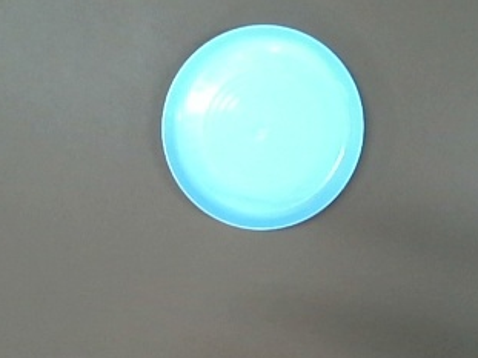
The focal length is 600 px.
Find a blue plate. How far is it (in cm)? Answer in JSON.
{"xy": [262, 126], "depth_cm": 56.0}
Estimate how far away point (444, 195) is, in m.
0.567
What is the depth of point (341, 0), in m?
0.542
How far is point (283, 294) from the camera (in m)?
0.594
